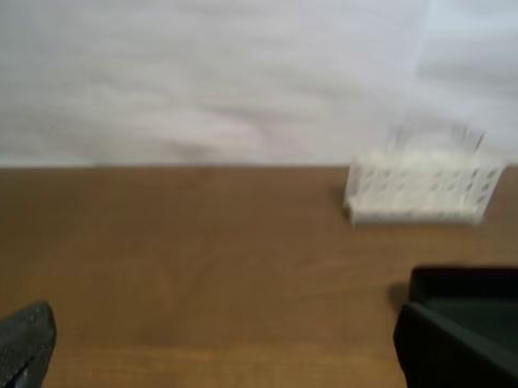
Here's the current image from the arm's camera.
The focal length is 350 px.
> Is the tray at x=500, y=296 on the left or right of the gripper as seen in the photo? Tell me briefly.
My answer: right.
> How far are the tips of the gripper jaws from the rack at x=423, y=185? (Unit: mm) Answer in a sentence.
It measures 446 mm.
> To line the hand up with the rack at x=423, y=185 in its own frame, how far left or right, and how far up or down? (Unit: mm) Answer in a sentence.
Go 240 mm right and 118 mm down.
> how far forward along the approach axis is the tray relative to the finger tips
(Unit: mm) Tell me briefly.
About 216 mm, forward only.
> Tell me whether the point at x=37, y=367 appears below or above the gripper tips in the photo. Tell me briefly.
The point at x=37, y=367 appears below the gripper tips in the photo.
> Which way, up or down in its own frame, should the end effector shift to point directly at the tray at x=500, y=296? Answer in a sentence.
The gripper should go down.
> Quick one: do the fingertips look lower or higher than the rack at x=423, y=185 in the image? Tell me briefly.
In the image, the fingertips appear lower than the rack at x=423, y=185.
